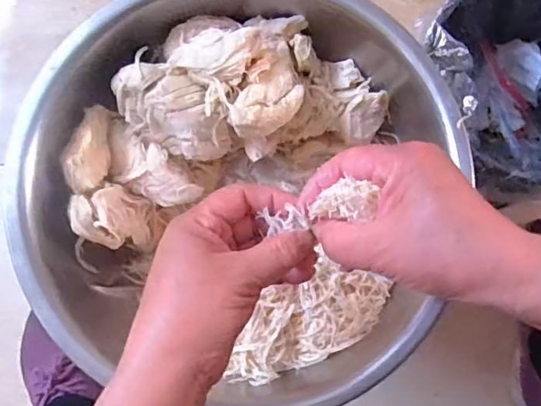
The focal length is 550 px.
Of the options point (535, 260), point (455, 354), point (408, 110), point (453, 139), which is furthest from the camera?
point (455, 354)

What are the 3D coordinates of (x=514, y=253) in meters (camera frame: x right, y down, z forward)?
(0.115, 0.024, 0.254)

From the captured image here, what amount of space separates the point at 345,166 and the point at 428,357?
0.504 meters

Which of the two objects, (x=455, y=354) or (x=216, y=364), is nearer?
(x=216, y=364)

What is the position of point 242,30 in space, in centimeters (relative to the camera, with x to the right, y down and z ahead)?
(-2.1, -12.9, 40.4)

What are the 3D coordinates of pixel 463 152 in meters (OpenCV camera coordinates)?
(0.147, -0.038, 0.406)

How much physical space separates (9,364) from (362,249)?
63.0 centimetres

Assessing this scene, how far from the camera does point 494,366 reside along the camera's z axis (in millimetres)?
684

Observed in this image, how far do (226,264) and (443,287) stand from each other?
0.110 m

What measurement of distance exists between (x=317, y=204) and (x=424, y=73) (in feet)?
0.564

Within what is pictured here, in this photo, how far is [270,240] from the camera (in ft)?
1.010

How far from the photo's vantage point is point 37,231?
415 mm

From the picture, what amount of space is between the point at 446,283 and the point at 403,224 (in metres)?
0.034

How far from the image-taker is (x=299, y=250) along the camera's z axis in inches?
12.38

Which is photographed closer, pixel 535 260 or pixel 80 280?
pixel 535 260

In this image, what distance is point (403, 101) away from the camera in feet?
1.486

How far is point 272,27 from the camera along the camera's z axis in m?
0.449

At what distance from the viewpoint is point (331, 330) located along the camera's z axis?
0.439m

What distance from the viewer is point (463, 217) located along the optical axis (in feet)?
0.852

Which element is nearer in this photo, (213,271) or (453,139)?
(213,271)

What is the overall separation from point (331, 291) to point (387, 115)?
0.163m

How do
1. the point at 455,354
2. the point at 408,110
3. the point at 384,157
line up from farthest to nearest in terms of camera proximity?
the point at 455,354 > the point at 408,110 > the point at 384,157

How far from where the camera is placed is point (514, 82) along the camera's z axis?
63.1cm
